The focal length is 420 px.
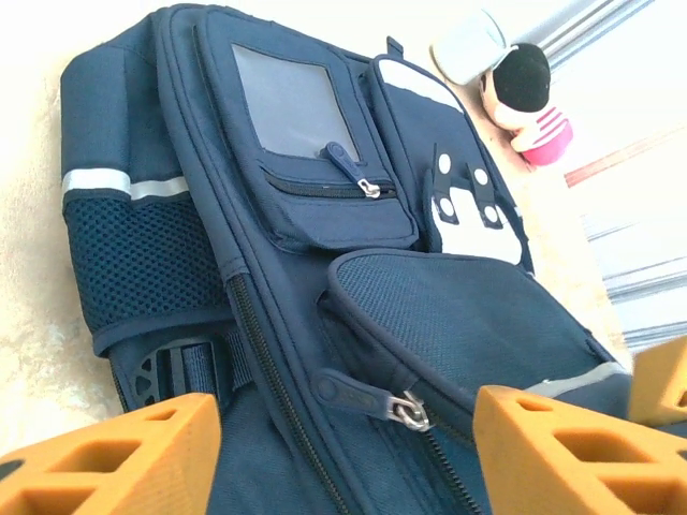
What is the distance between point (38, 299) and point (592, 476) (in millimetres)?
234

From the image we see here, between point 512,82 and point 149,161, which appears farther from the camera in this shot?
point 512,82

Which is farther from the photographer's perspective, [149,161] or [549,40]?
[549,40]

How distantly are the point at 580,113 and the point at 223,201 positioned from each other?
31.96 inches

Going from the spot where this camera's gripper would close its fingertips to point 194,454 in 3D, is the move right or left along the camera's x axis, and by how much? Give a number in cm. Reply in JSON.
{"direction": "left", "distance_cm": 3.0}

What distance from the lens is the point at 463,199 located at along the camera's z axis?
30.7 centimetres

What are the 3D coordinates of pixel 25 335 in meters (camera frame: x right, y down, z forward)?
(-0.148, 0.037, 0.196)

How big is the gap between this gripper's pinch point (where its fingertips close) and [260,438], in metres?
0.10

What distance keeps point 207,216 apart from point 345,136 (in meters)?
0.12

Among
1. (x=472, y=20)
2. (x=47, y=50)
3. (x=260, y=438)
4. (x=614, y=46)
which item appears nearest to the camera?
(x=260, y=438)

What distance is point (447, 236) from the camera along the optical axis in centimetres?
27.6

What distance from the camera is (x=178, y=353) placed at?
18.0 cm

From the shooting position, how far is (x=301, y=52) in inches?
10.82

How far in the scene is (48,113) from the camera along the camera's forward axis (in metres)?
0.23

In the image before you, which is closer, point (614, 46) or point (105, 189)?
point (105, 189)

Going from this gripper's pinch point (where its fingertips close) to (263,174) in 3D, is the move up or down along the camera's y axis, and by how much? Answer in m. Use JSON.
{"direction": "up", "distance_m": 0.074}

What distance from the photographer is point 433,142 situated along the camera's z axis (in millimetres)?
312

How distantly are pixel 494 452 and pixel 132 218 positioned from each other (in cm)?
17.0

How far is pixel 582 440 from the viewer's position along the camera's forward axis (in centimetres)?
7.1

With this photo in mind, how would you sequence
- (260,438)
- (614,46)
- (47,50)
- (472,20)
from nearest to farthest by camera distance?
1. (260,438)
2. (47,50)
3. (472,20)
4. (614,46)

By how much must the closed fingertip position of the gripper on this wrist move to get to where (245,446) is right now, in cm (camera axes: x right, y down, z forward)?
(-4.2, 4.5, 8.3)

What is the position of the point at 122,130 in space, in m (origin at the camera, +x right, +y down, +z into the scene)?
(-0.102, -0.060, 0.197)

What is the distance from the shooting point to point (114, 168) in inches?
7.41

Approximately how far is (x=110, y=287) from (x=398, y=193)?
16.9 centimetres

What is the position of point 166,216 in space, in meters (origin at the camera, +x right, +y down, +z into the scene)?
(-0.080, -0.019, 0.193)

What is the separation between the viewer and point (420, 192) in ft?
0.92
